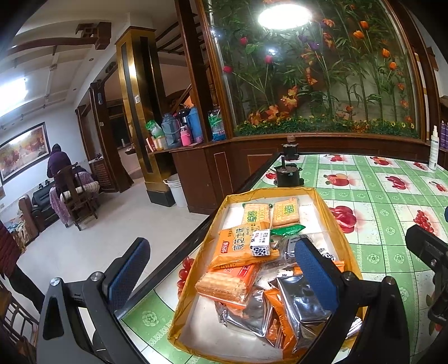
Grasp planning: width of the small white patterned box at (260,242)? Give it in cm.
2.1 centimetres.

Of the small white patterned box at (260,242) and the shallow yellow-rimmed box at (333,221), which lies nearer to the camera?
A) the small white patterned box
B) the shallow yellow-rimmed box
A) the small white patterned box

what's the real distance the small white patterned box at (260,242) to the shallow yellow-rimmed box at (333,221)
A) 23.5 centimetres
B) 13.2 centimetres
B) 13.2 centimetres

